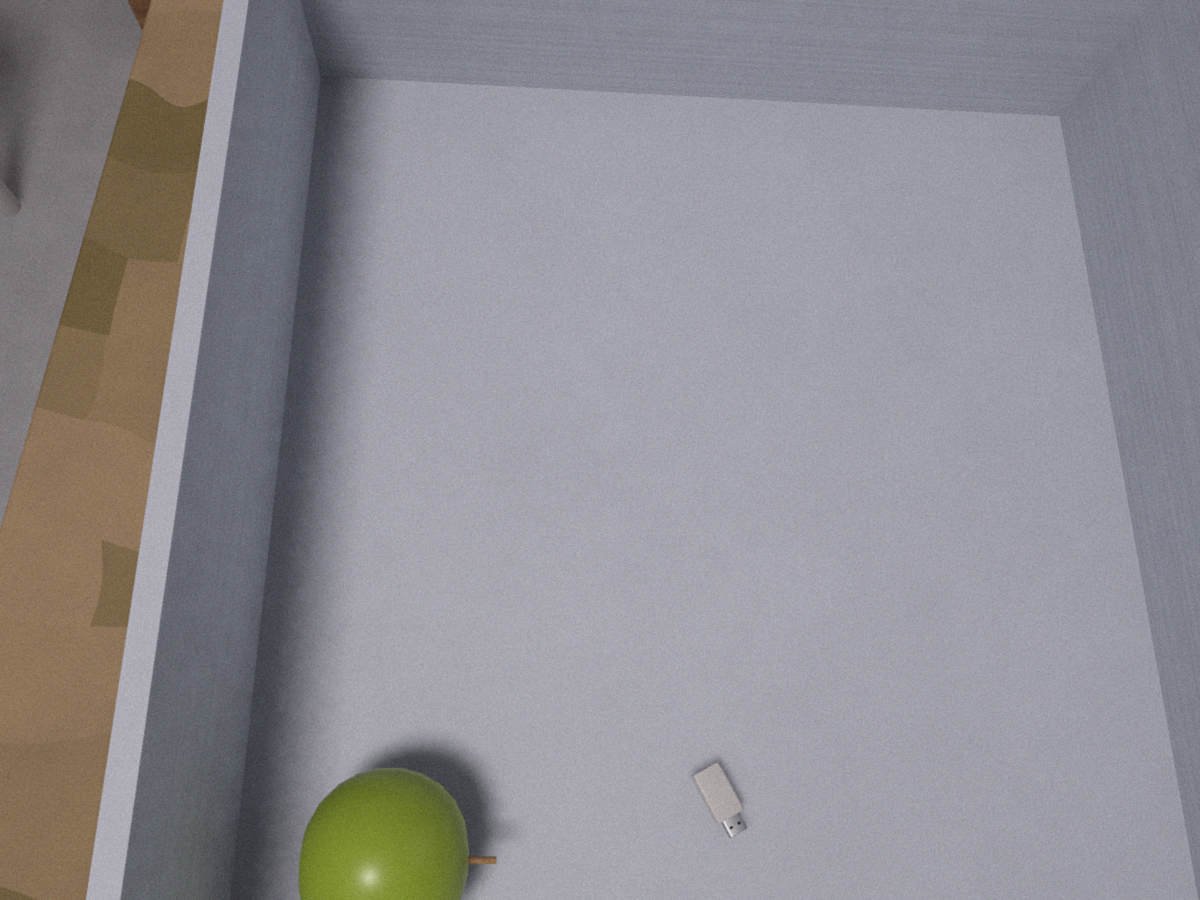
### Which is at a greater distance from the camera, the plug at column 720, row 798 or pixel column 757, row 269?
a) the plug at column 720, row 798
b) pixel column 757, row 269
b

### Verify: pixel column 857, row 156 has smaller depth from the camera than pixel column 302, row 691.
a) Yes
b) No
b

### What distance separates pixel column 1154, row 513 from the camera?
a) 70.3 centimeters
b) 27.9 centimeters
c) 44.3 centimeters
c

